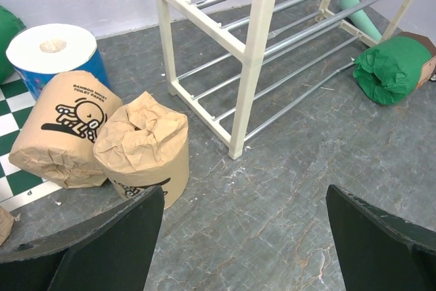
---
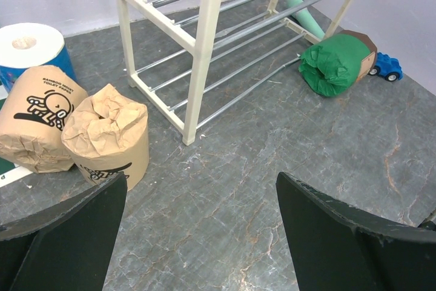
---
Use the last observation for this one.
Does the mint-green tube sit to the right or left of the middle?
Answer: Right
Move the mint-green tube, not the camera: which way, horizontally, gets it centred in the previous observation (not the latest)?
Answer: Left
